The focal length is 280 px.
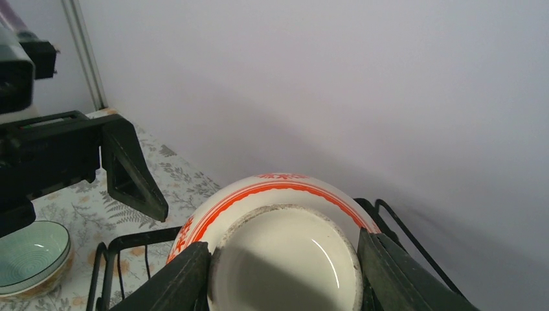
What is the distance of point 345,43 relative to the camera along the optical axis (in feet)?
1.080

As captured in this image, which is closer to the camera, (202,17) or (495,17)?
(495,17)

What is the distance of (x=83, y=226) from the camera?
521mm

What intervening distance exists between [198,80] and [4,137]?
1.286ft

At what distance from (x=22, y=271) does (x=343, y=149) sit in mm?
507

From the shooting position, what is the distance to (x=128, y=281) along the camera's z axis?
453 millimetres

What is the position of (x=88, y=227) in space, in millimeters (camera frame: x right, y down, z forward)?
(-354, 131, 521)

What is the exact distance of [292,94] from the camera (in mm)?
408

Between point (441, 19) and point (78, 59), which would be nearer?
point (441, 19)

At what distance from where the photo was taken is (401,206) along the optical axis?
37.4 centimetres

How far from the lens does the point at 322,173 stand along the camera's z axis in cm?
43.8

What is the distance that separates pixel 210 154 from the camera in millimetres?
618

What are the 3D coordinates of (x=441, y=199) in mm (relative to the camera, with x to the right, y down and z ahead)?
(202, 50, 336)

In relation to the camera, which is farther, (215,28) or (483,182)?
(215,28)

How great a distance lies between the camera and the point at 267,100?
0.443 metres

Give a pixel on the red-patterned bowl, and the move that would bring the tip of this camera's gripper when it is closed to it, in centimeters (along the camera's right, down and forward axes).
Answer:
(285, 259), offset (0.1, 0.0, -0.1)

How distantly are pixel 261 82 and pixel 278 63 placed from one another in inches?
1.88
